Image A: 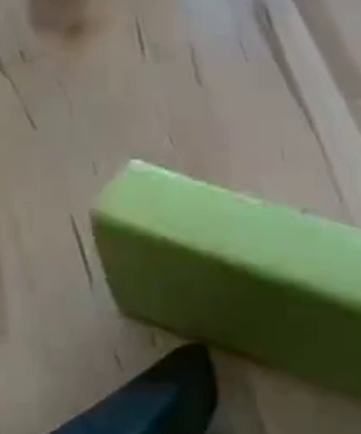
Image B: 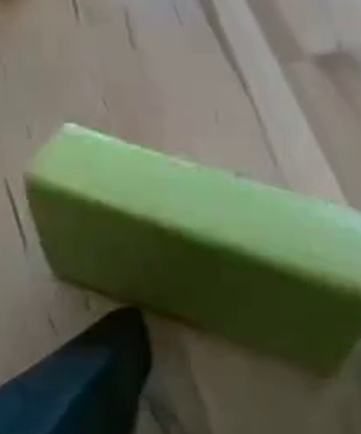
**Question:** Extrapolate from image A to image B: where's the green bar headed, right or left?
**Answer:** left

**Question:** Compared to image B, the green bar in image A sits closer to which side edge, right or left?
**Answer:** right

